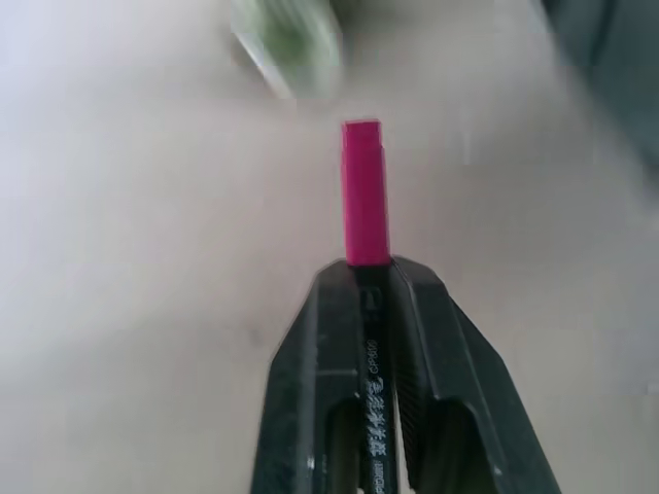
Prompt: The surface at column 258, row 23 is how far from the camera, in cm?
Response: 22.4

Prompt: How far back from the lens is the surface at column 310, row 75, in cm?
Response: 21.5

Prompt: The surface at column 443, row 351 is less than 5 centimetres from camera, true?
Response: nope

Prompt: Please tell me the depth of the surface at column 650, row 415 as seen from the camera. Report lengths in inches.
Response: 5.7

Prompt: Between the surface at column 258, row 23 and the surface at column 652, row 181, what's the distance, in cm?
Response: 21.8

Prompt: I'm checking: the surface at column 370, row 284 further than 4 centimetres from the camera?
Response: yep

